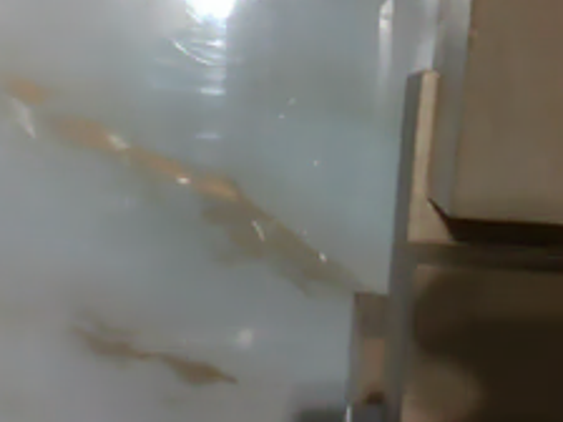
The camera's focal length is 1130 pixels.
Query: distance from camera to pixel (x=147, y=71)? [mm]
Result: 306
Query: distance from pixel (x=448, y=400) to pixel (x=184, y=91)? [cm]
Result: 15.1
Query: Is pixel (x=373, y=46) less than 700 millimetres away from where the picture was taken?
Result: Yes
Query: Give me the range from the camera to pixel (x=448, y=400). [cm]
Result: 17.8
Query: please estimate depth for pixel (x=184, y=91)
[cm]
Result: 30.6
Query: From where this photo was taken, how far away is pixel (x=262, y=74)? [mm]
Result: 305
